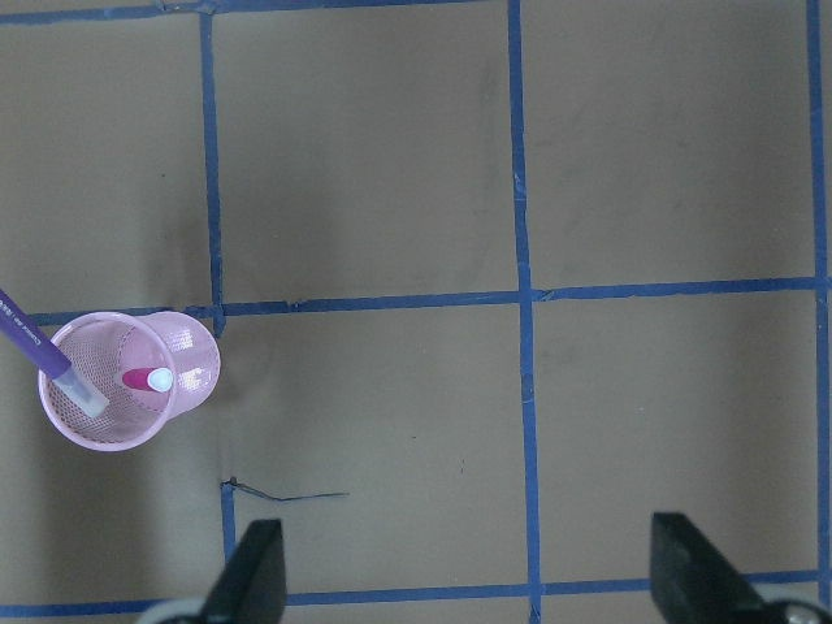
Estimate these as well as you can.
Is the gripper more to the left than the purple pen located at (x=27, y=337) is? No
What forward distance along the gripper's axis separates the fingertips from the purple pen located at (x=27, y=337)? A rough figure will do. 17 cm
